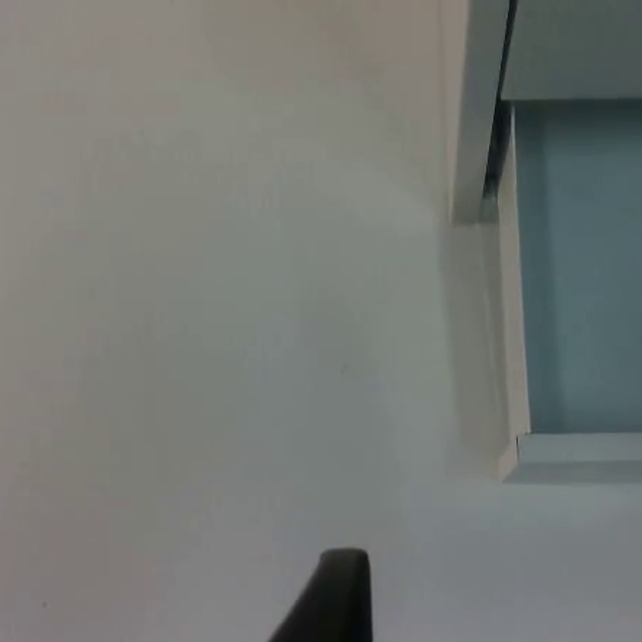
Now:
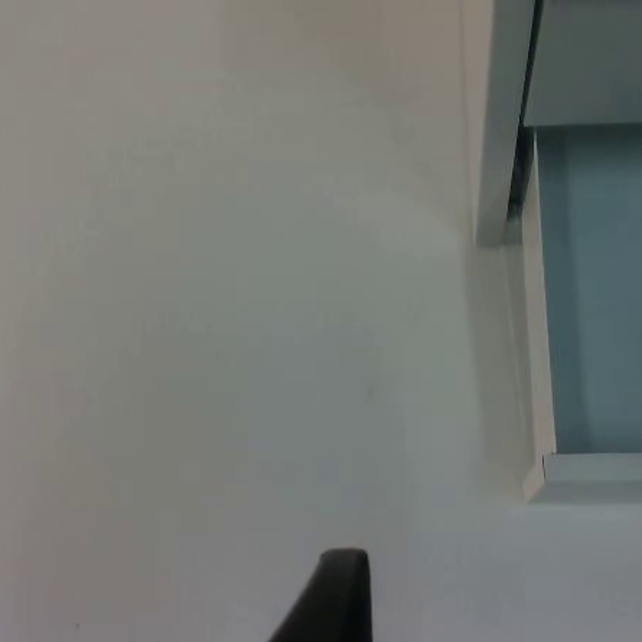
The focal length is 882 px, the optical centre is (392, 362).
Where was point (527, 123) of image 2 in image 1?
[504, 97]
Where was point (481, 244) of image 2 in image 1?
[457, 221]
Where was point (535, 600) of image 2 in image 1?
[508, 581]
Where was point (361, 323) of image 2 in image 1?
[335, 301]
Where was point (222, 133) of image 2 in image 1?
[194, 104]
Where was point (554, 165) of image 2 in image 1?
[531, 140]
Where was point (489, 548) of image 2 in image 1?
[463, 529]
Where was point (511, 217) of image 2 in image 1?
[487, 194]
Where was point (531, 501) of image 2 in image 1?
[506, 480]
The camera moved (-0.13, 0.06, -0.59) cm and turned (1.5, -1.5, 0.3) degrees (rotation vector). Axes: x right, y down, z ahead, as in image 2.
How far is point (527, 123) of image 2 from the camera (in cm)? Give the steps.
In image 1: (504, 97)
Lens distortion: small
With the camera's turn undone = (504, 97) rotated by (-1.5, 1.5, -0.3) degrees = (525, 120)
Shift in y = 120 − 123 = -3 px, too small to triangulate
Depth by eye ≈ 39.2 cm
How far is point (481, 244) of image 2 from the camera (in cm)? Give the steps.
In image 1: (457, 221)
Lens distortion: small
With the camera's turn undone = (457, 221) rotated by (-1.5, 1.5, -0.3) degrees = (479, 244)
Shift in x = 479 − 481 = -2 px, too small to triangulate
Depth by eye ≈ 49.0 cm
